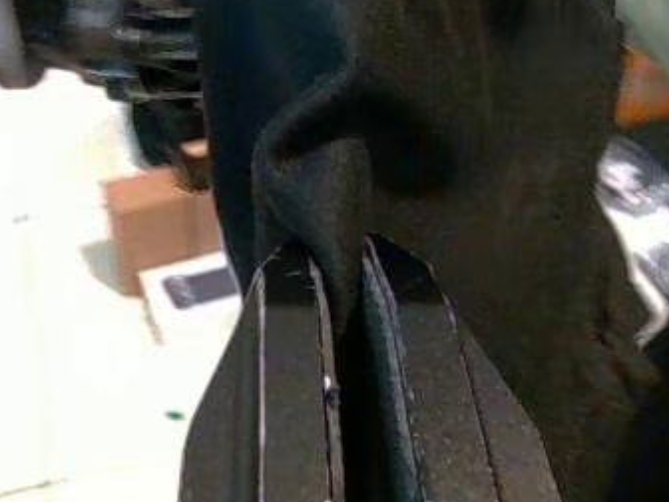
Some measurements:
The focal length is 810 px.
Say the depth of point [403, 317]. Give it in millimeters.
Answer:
Close to 82 mm.
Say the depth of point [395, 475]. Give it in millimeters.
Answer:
Close to 73 mm.
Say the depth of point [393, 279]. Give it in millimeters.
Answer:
Close to 87 mm.
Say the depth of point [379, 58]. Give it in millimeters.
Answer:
Close to 107 mm.
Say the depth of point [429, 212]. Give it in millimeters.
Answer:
Close to 121 mm.
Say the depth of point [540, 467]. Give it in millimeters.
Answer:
Close to 74 mm.
